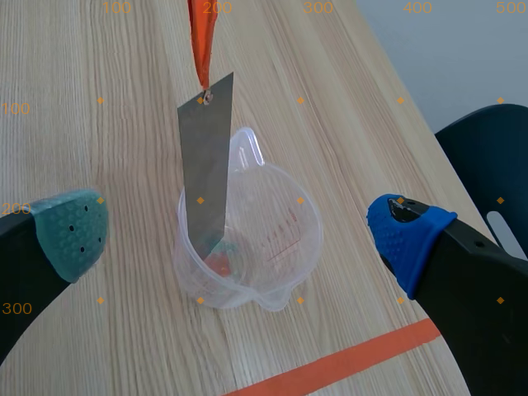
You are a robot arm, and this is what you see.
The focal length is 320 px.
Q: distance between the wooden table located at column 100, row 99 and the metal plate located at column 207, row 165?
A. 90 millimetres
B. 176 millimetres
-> B.
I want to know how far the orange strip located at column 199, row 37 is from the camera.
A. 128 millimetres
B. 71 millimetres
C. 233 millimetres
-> A.
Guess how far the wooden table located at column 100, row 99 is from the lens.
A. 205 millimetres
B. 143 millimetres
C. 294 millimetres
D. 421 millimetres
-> C.
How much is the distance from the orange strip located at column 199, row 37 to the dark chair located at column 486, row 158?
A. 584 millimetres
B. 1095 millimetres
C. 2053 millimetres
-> A.
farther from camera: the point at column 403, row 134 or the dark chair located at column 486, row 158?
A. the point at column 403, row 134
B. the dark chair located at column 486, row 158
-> B.
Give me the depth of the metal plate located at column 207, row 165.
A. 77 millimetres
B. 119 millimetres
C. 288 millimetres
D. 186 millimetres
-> D.
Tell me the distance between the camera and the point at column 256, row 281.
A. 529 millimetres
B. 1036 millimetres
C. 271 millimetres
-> C.
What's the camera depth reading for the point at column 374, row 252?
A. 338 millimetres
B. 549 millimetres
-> A.
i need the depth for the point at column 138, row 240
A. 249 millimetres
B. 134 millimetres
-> A.
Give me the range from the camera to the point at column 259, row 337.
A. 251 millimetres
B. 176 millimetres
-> A.
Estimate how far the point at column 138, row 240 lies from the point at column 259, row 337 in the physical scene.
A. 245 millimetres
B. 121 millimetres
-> B.
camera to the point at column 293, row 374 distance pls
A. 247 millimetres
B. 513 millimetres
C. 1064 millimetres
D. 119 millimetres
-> A.
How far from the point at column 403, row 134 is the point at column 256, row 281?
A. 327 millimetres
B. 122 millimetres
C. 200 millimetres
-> A.
